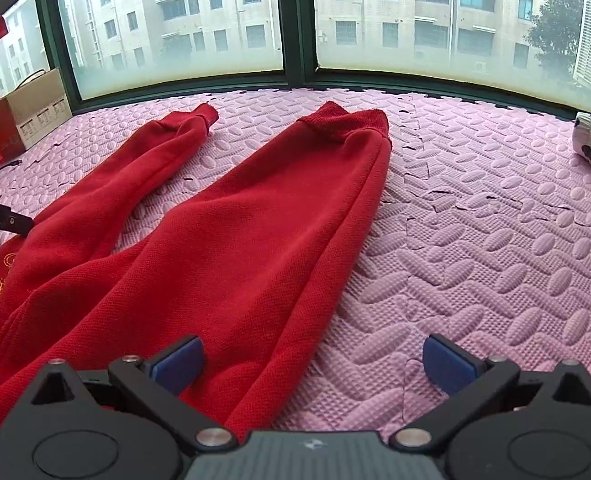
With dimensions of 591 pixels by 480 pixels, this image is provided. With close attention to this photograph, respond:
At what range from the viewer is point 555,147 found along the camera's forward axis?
0.310 metres

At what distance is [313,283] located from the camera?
16.1 cm

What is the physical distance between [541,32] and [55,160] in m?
0.793

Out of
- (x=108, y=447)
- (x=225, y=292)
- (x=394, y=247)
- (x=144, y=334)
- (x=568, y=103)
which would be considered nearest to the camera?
(x=108, y=447)

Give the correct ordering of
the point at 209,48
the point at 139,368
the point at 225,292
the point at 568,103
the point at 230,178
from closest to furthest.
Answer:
the point at 139,368, the point at 225,292, the point at 230,178, the point at 568,103, the point at 209,48

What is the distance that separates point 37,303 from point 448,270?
0.776 ft

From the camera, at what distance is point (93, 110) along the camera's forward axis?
646 mm

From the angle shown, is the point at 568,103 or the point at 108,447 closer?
the point at 108,447

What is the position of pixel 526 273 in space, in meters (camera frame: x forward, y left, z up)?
(0.175, -0.143, -0.019)

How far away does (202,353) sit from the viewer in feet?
0.457

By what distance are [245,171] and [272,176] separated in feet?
0.072

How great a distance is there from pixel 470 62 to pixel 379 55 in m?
0.151

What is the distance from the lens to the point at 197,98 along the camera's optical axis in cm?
50.8

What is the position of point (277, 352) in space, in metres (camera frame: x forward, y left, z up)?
(0.140, 0.008, -0.048)

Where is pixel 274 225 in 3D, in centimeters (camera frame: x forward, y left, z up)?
(21.3, 1.3, 0.9)

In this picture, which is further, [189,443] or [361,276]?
[361,276]

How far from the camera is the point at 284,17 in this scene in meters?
0.446

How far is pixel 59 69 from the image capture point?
60.0 centimetres

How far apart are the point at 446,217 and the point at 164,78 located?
634mm

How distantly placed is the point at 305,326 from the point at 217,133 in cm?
30.0

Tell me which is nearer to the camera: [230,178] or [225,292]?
[225,292]

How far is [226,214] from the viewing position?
0.713ft

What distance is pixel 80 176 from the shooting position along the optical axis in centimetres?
35.3
